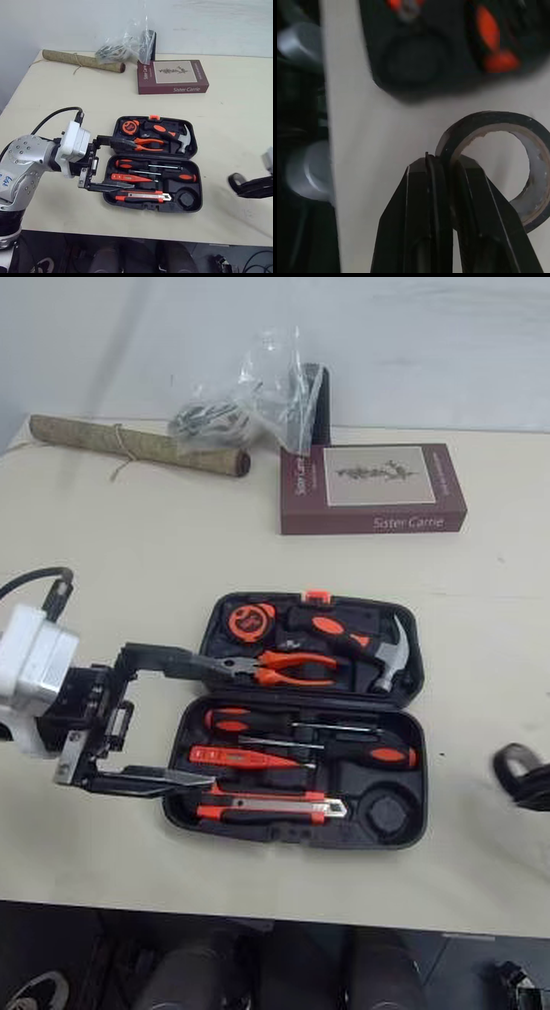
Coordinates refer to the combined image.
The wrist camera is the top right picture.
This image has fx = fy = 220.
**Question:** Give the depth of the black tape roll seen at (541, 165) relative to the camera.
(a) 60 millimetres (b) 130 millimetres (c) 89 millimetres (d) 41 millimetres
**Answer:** c

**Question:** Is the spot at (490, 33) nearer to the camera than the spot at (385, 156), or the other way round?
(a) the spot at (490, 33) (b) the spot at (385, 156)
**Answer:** a

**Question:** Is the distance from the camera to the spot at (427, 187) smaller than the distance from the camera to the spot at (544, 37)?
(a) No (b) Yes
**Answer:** b

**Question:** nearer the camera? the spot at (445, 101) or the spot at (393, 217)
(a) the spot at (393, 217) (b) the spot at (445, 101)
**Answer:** a

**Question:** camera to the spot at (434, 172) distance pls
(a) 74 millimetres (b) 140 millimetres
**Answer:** a

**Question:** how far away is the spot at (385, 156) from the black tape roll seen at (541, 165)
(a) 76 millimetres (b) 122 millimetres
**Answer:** b

